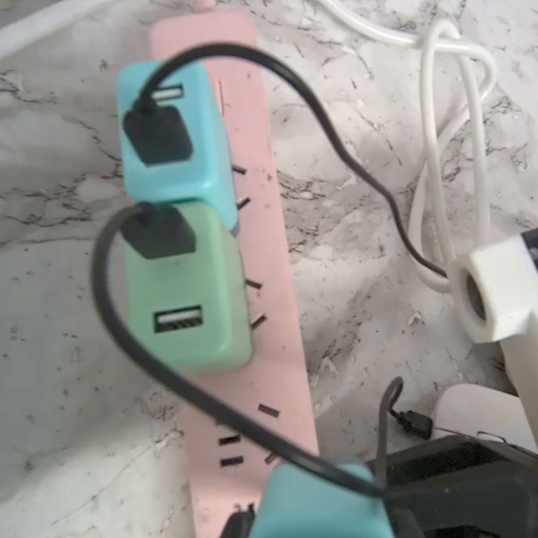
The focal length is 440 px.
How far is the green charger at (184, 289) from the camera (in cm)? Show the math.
True span ≈ 4.7 cm
Edges: (174, 203), (195, 373)
Apparent span = √((195 − 174)² + (373 − 203)²) = 171 px
Depth = focal length × true span ÷ apparent span = 440 × 4.7 ÷ 171 = 12.1 cm
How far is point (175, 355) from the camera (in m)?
0.129
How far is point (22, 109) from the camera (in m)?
0.171
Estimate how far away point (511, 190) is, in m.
0.320
